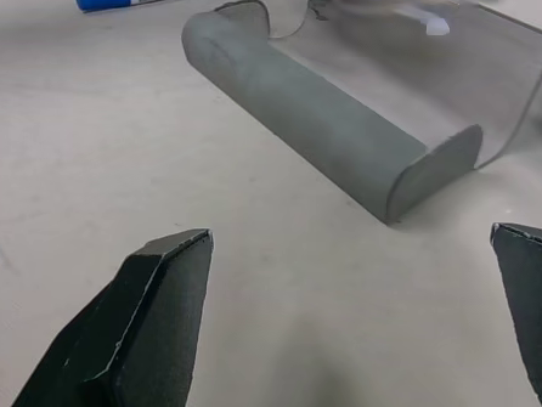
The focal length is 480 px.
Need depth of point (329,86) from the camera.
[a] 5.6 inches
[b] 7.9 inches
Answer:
b
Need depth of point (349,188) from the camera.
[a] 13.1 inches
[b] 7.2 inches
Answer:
b
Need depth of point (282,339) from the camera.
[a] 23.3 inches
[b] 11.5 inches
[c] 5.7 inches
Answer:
c
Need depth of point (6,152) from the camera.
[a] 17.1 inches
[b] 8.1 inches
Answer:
b
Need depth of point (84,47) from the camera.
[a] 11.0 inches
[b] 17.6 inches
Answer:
a
